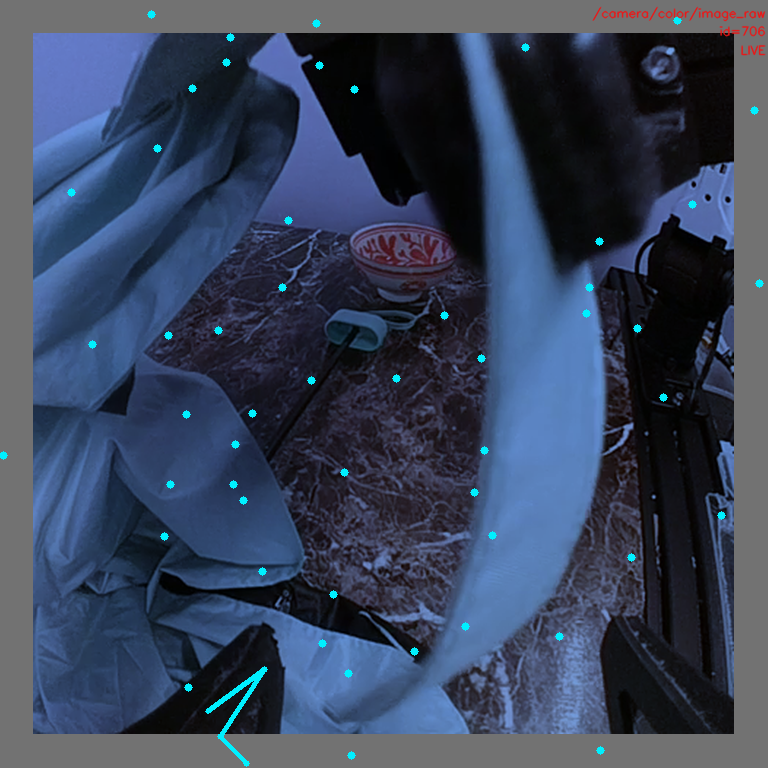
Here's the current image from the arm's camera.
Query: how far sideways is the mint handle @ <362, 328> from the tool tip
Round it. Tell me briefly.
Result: Estimate: 7 centimetres to the left.
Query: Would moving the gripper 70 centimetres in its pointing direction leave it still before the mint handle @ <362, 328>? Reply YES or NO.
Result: NO
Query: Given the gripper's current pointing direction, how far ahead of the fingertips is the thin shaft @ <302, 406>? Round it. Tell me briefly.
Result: About 29 centimetres.
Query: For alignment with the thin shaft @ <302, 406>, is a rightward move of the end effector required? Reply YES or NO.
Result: NO
